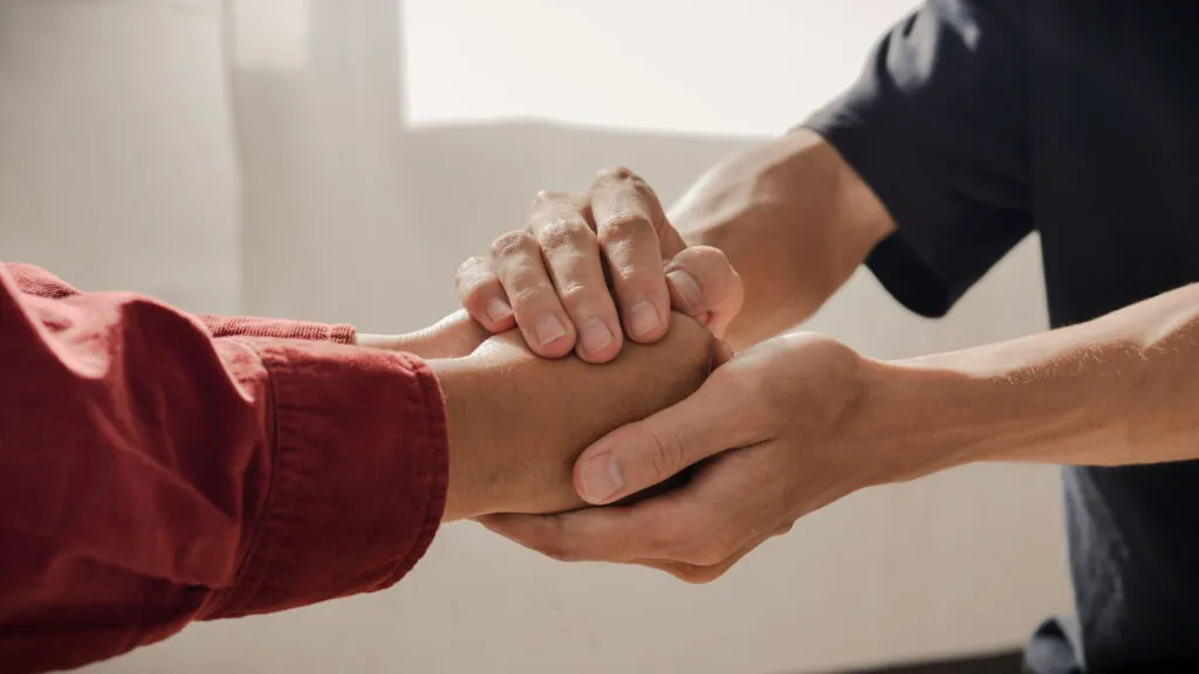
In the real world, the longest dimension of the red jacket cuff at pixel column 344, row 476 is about 11.0 centimetres.
